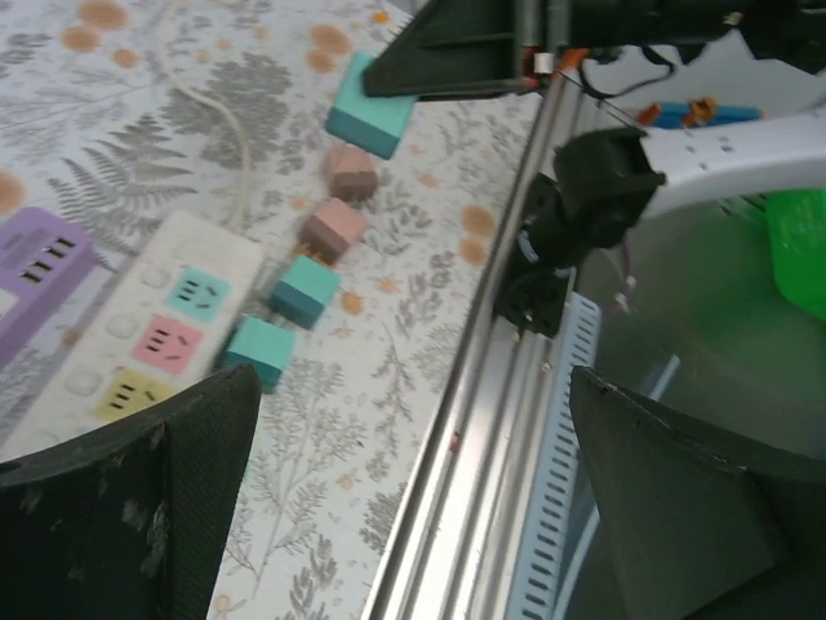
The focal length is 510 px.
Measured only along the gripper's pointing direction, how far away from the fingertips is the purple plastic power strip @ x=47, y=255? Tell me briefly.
Estimated 15.8 cm.
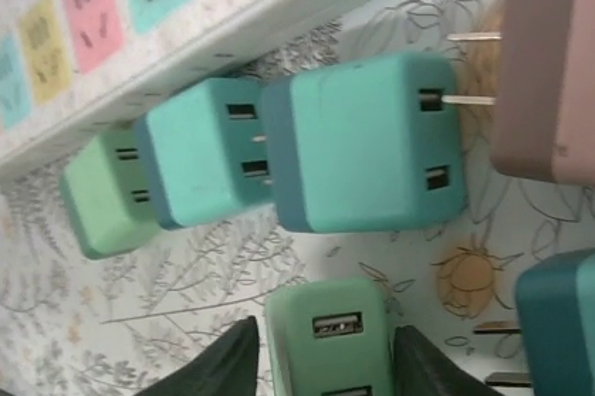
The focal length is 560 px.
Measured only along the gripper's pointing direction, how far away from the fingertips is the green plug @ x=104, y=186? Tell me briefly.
Estimated 8.0 cm.
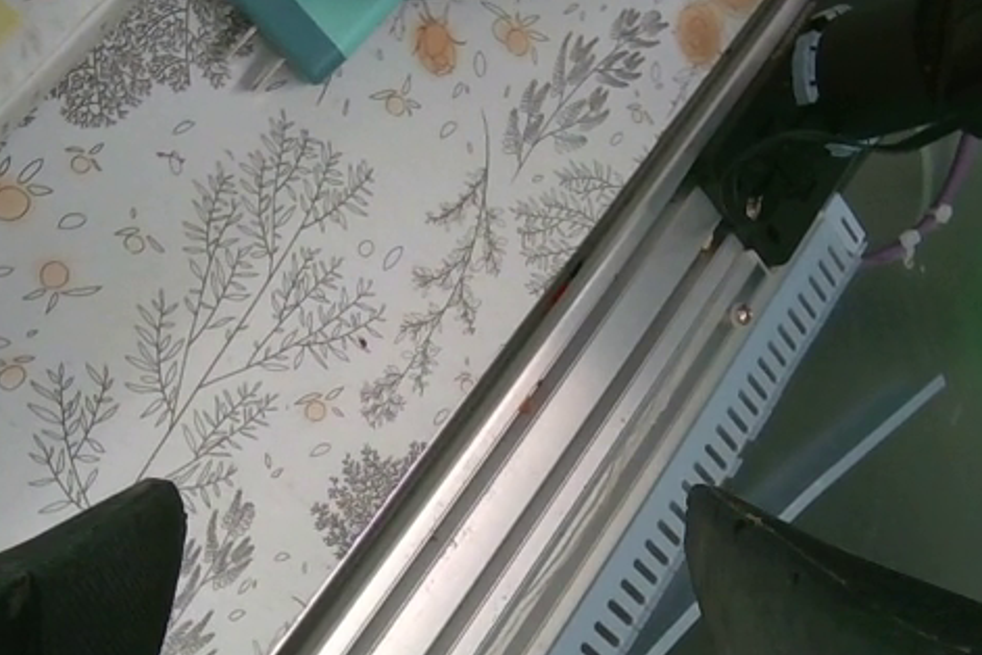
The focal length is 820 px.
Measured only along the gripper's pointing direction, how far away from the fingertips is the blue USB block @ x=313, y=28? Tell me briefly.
Estimated 17.7 cm.
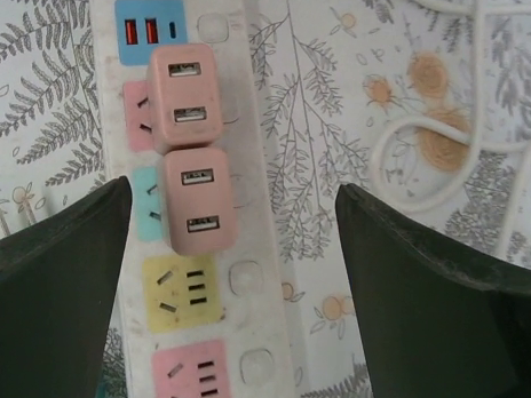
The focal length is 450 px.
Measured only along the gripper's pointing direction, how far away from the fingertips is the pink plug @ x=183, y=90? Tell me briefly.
Estimated 4.5 cm.
